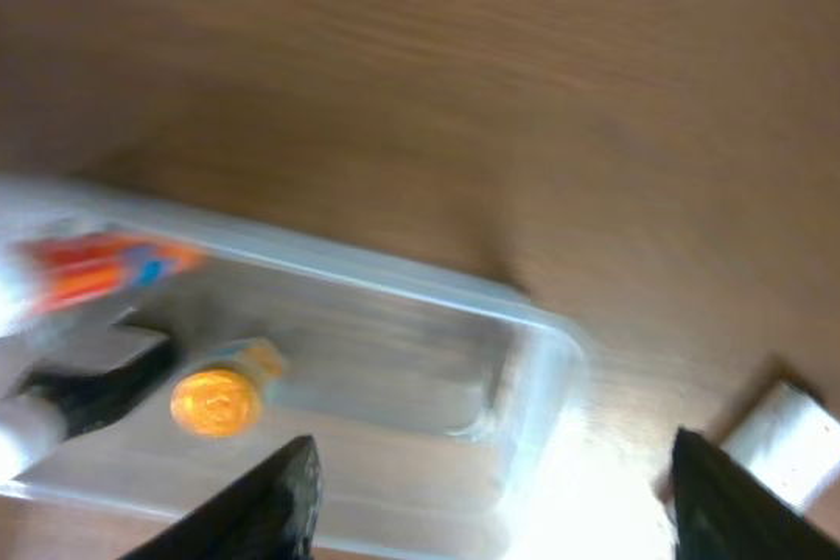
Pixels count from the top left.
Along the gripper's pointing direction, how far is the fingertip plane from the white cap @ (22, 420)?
9.1 cm
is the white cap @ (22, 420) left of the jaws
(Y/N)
Y
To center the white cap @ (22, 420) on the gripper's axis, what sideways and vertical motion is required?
left 18.9 cm, down 6.9 cm
